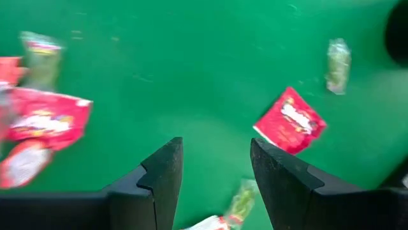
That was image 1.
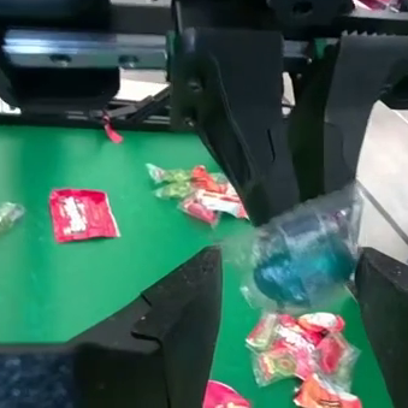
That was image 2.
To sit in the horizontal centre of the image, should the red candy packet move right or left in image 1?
left

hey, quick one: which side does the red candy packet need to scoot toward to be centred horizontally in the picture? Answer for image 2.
right

